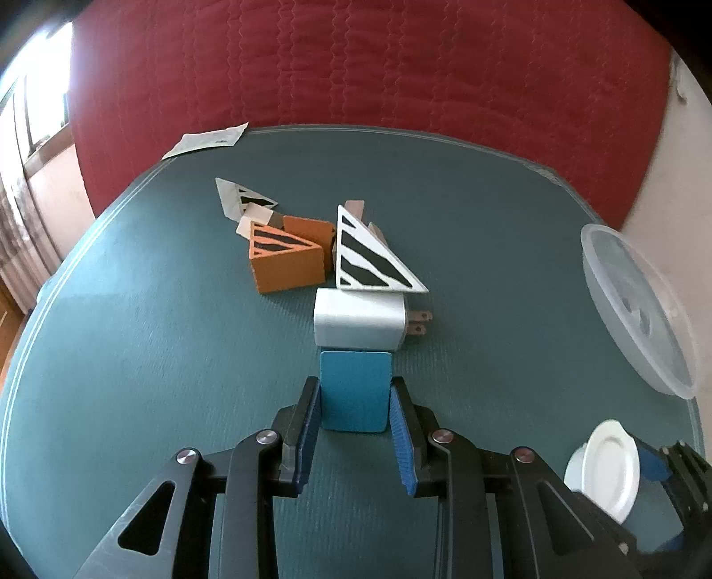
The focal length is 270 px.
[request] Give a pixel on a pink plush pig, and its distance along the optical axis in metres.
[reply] Can't see any pink plush pig
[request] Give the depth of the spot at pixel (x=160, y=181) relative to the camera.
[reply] 0.273 m
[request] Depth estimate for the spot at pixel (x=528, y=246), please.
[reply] 0.221 m
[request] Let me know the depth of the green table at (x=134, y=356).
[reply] 0.126 m
